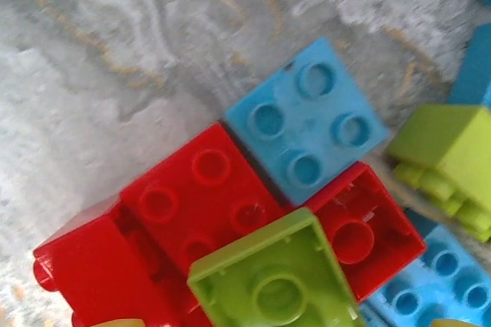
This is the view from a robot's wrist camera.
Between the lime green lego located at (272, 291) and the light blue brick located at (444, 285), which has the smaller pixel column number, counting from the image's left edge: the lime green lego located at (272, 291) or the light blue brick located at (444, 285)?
The lime green lego.
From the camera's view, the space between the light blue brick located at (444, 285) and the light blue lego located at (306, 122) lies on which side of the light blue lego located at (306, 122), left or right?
Right.
